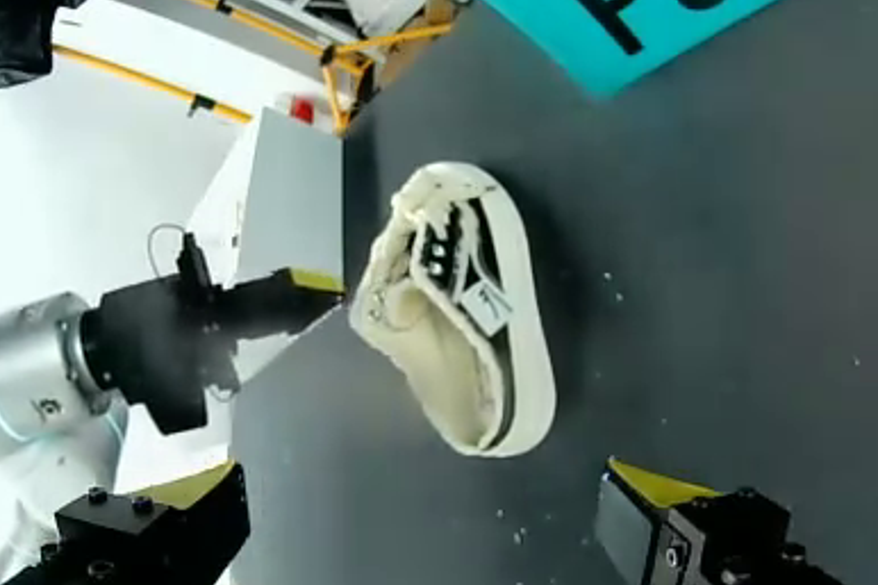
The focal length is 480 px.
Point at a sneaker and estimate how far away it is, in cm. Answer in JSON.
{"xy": [446, 308], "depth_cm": 29.9}
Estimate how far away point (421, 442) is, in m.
0.413
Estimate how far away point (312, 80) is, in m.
2.200
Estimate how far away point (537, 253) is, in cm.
36.3
